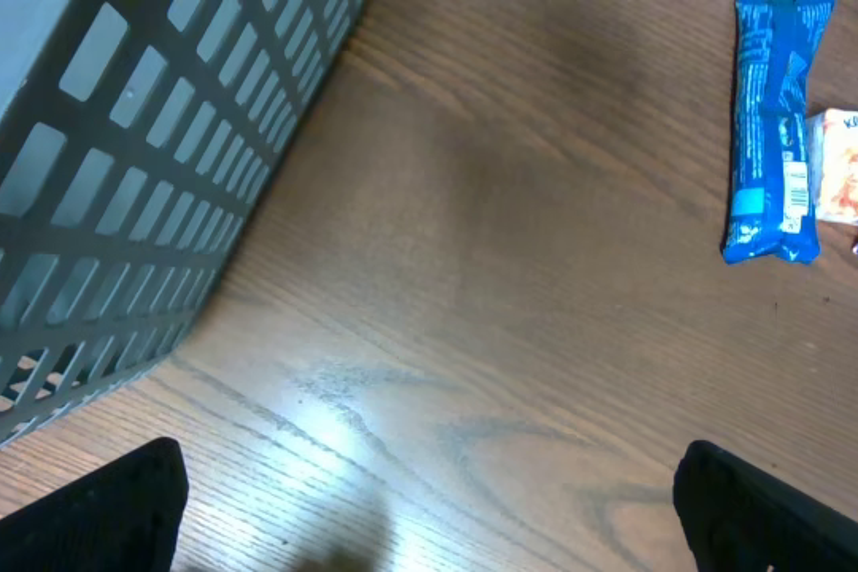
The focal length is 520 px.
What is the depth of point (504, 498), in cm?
36.2
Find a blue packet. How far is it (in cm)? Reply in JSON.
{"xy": [782, 24], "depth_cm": 35.8}
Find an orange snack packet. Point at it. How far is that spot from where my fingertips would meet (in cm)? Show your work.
Where the fingertips would meet: at (422, 470), depth: about 9.5 cm
Orange snack packet: at (854, 137), depth: about 35.2 cm
Forward = object depth - fingertip depth = 35.2 - 9.5 = 25.7 cm
Right of the fingertips: about 29.5 cm
Down from the fingertips: about -13.7 cm
Distance = sqrt(forward^2 + right^2 + down^2) = sqrt(25.7^2 + 29.5^2 + (-13.7)^2) = 41.5 cm
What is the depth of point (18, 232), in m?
0.140
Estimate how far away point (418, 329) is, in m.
0.365
